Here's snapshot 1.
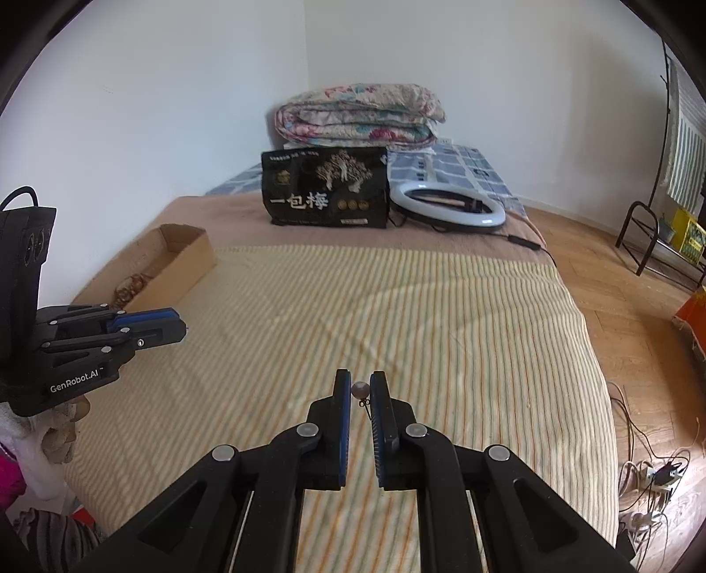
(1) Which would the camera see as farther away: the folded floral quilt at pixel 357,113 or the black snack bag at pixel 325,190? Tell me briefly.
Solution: The farther one is the folded floral quilt.
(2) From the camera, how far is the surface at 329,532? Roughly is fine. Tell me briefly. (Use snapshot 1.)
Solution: 153 millimetres, roughly.
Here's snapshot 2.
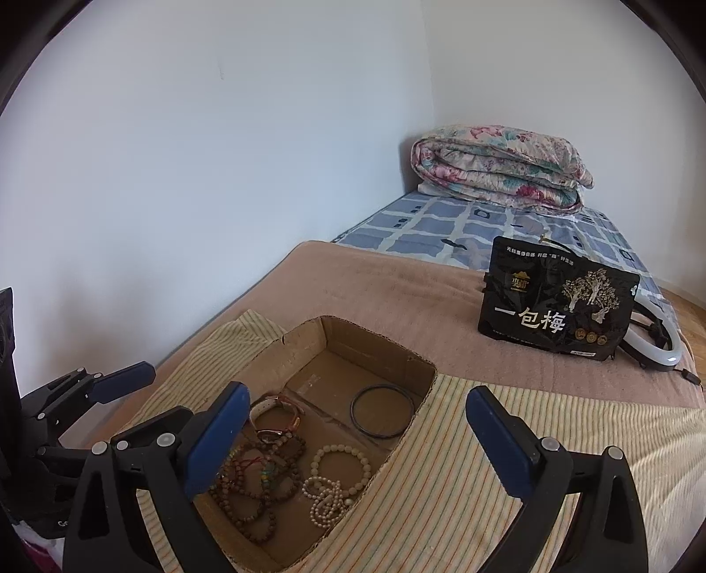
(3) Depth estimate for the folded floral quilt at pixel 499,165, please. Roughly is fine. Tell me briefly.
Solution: Roughly 820 millimetres.
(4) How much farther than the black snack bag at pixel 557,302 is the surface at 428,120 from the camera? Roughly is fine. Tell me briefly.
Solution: I'd say 850 millimetres.
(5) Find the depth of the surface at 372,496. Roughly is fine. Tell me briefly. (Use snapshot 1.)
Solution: The surface at 372,496 sits about 176 millimetres away.
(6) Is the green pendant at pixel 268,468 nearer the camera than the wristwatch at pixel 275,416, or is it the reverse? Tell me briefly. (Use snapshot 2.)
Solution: It looks like the green pendant is nearer.
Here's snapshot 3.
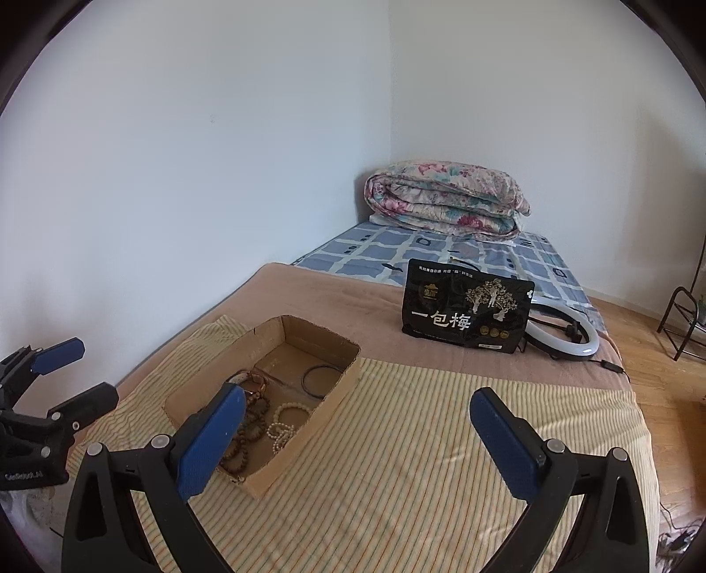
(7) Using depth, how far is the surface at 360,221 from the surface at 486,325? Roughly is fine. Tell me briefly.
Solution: Somewhere around 987 millimetres.
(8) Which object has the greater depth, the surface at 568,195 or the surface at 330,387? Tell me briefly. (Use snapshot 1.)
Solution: The farther one is the surface at 568,195.
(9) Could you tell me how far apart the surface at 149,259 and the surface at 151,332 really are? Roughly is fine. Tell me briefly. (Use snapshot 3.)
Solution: approx 151 millimetres
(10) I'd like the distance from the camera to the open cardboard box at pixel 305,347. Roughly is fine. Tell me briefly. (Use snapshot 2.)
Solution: Roughly 336 millimetres from the viewpoint.
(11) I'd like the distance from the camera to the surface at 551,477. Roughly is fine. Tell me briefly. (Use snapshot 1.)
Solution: Maybe 159 millimetres.
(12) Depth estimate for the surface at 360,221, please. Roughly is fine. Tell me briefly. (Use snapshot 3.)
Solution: Maybe 1298 millimetres.
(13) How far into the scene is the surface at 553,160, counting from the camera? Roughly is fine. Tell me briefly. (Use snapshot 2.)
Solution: The surface at 553,160 sits about 662 millimetres away.
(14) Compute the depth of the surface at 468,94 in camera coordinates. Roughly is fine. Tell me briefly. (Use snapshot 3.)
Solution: It's about 1095 millimetres away.
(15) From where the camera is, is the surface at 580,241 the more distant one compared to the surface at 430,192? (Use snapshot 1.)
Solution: yep
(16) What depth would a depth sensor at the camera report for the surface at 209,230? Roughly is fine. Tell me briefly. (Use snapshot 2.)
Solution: 420 millimetres from the camera.
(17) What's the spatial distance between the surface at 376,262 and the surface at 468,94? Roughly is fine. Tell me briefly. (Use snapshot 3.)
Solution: It's about 1255 millimetres.
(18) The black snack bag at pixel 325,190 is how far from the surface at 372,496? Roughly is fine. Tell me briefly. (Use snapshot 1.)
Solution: Estimated: 453 millimetres.
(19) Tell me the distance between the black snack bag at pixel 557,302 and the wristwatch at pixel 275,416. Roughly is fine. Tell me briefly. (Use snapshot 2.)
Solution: Close to 386 millimetres.
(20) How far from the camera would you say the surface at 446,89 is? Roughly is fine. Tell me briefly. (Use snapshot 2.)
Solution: 1049 millimetres from the camera.
